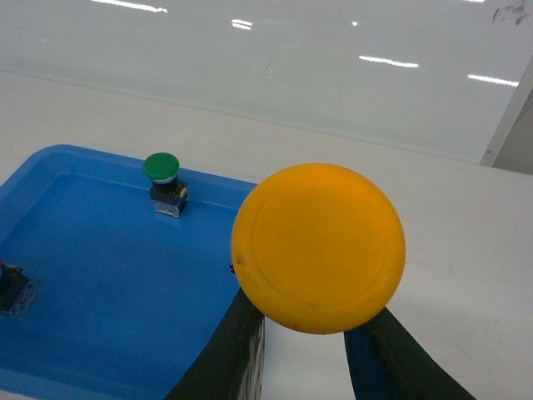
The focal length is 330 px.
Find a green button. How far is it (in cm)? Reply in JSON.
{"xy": [161, 166], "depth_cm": 34.7}
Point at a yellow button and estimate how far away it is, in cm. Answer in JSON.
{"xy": [319, 242], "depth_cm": 6.9}
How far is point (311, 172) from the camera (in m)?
0.08
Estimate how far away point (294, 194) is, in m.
0.07
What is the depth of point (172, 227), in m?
0.39
